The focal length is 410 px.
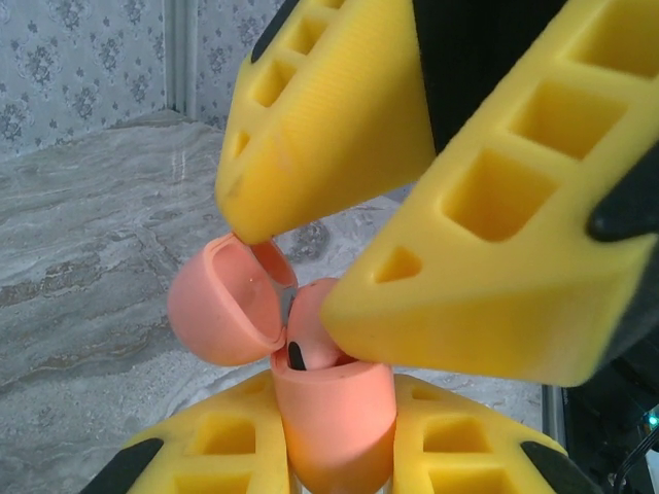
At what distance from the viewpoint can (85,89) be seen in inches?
23.65

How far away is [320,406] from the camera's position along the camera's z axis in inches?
2.43

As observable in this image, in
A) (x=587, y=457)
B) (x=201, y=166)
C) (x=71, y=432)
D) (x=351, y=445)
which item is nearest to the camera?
(x=351, y=445)

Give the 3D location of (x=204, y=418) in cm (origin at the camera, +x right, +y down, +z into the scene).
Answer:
(-2.1, 2.9, 6.8)

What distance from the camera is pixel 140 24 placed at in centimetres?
64.3

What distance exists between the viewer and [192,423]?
0.218ft

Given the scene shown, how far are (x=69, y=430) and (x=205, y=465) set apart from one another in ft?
0.999

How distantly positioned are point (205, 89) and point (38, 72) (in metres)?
0.263

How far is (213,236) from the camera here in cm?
49.5

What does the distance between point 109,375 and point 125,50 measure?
0.537 meters

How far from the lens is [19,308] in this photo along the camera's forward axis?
0.357 m

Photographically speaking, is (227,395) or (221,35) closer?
(227,395)

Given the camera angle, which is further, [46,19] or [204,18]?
[204,18]

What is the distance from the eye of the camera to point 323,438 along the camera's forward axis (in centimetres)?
6.3

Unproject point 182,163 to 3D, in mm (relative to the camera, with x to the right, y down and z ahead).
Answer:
(-219, -127, 609)

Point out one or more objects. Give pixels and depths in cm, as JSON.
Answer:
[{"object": "coral charging case", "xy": [338, 422], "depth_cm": 6.2}]

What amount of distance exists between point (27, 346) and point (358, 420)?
0.374 meters

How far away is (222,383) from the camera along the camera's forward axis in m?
0.346
